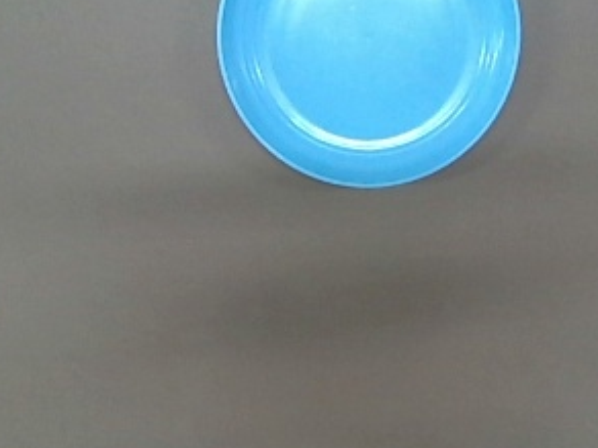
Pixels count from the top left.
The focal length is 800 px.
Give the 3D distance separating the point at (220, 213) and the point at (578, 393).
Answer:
About 301mm.
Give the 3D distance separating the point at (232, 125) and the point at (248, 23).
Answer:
About 73mm.
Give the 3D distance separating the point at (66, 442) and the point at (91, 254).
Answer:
About 156mm.
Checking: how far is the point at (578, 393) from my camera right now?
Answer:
It's about 595mm away.
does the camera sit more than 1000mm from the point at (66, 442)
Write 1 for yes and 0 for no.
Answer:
0
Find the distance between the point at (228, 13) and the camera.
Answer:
Around 515mm.
